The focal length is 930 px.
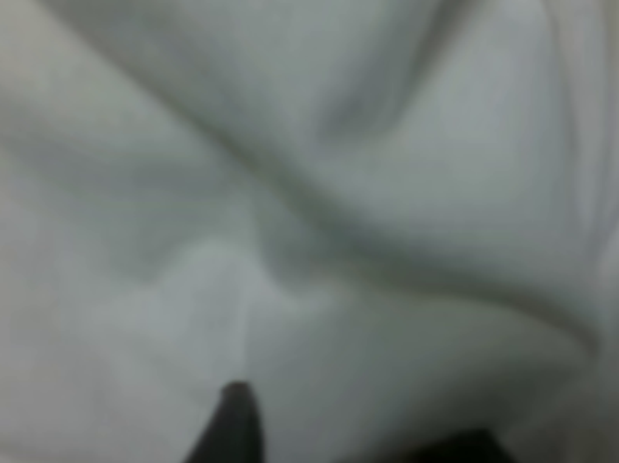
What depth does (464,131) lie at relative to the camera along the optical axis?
4.74 inches

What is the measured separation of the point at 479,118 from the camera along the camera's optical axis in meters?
0.120

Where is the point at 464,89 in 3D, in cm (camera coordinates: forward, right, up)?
(12.0, 2.0, 1.8)

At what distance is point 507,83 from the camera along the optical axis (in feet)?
0.392

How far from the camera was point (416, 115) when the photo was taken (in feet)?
0.400

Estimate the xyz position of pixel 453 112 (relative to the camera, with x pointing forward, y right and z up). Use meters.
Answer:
(0.121, 0.019, 0.015)

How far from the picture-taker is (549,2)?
0.388 ft

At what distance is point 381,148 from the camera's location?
12.2 cm

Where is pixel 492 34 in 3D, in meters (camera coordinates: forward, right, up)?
(0.120, 0.023, 0.025)

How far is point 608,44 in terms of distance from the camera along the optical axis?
0.386ft

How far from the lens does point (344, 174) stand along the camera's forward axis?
123 mm

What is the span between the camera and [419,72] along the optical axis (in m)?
0.122
